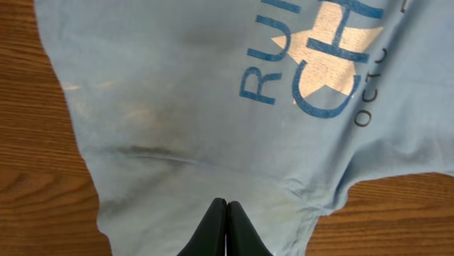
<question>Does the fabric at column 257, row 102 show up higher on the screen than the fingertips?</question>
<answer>yes</answer>
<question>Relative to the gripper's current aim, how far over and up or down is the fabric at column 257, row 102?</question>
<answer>26 millimeters right; 6 millimeters up</answer>
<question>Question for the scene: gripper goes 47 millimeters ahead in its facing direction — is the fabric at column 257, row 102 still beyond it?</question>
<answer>yes</answer>
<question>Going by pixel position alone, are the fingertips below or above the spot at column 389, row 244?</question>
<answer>above</answer>
